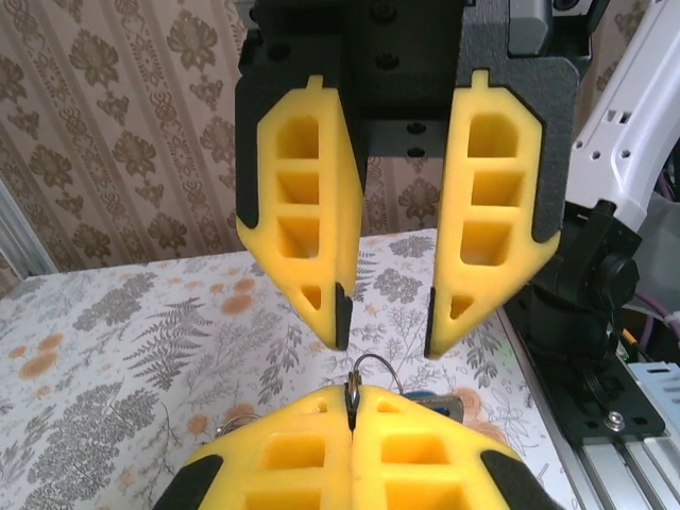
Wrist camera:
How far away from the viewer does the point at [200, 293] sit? Approx. 561 millimetres.
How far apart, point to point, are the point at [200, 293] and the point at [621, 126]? Approx. 497 millimetres.
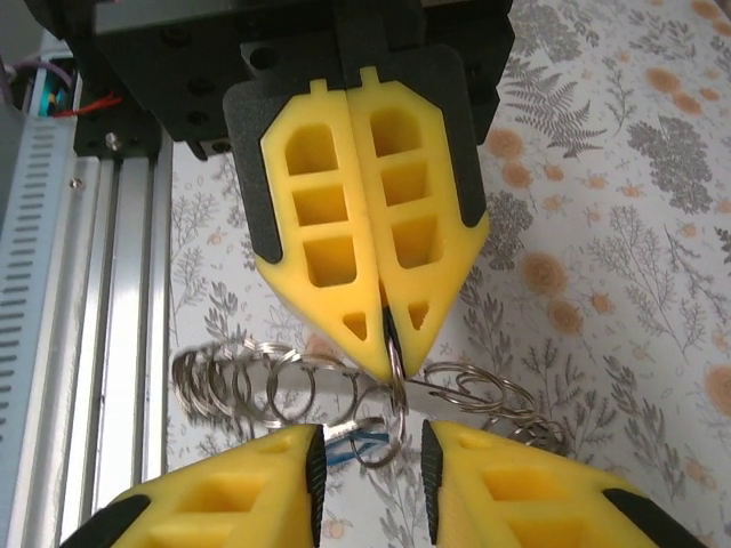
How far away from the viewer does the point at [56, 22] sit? Approx. 336 millimetres.
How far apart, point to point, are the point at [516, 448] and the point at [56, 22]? Approx. 431 millimetres.
